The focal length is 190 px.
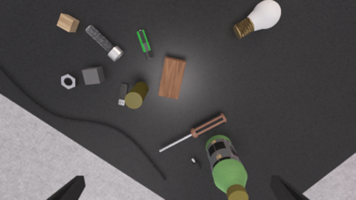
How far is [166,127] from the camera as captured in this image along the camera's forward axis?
410 millimetres

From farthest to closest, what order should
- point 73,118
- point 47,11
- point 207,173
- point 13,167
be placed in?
point 13,167
point 207,173
point 73,118
point 47,11

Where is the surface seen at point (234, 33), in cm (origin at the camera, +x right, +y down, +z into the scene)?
(10.3, -12.1, 35.1)

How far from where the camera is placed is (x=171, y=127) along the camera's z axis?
409 mm

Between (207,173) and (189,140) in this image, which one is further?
(207,173)

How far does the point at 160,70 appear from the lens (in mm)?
371

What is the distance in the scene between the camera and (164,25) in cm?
34.6

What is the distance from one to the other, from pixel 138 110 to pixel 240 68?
219mm

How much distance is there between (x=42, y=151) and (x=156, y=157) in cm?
106.8

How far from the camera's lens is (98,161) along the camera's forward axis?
1183 millimetres

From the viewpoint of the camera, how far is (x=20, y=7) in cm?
33.5

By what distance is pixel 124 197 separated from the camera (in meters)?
1.272

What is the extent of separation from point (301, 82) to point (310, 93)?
3.2 centimetres

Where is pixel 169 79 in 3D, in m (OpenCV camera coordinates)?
(-0.015, -0.038, 0.350)

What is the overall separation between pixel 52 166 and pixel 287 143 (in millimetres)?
1317

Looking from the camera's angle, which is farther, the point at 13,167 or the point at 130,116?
the point at 13,167

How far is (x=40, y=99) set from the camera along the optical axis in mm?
388
